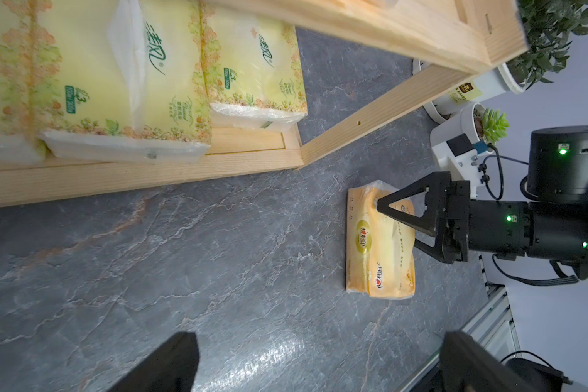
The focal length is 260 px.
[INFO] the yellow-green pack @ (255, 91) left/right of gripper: Left
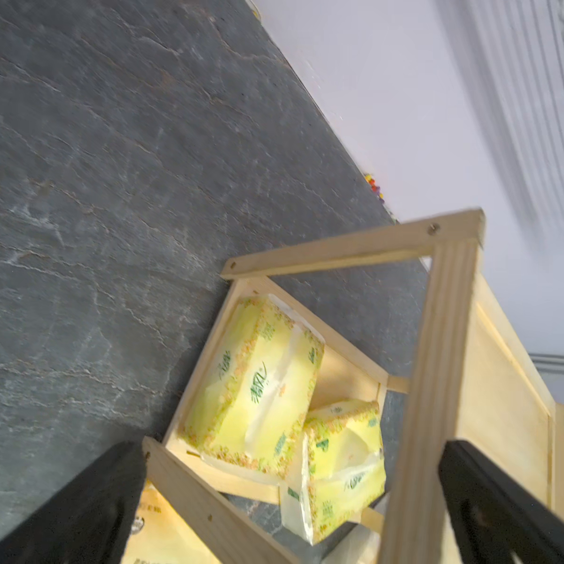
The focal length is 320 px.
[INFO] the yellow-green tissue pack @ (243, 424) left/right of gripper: Left
